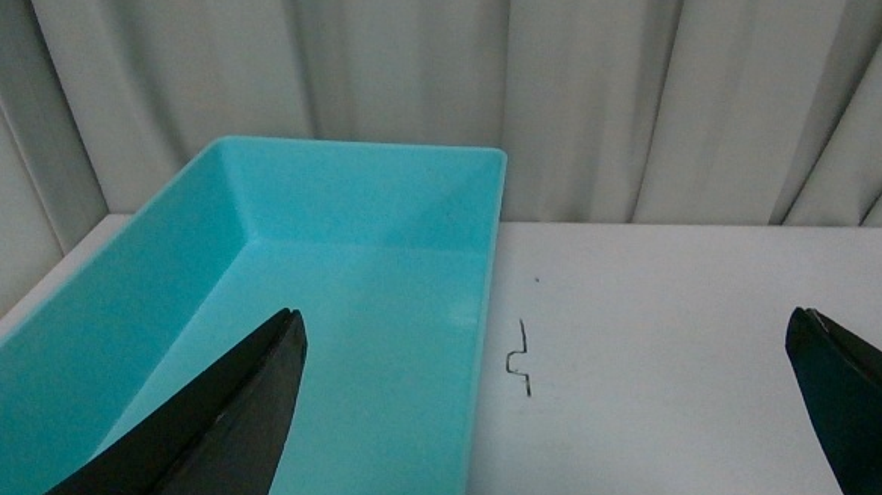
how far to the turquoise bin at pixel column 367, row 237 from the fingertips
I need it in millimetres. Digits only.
440

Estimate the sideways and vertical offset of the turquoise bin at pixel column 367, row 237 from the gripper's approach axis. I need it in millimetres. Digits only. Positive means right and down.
[-109, 233]

